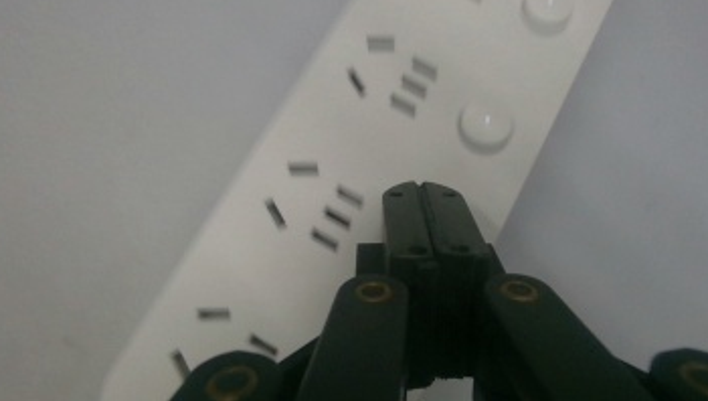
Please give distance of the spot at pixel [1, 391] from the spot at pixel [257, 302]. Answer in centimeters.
Looks like 8.9 cm.
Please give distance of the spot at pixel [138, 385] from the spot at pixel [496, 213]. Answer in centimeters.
Looks like 9.6 cm.
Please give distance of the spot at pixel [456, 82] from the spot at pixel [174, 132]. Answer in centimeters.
Looks like 9.3 cm.
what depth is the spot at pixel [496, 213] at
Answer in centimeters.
Depth: 11.4 cm.
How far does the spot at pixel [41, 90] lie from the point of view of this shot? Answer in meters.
0.151 m or so.
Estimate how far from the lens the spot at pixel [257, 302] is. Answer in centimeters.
That's 10.8 cm.
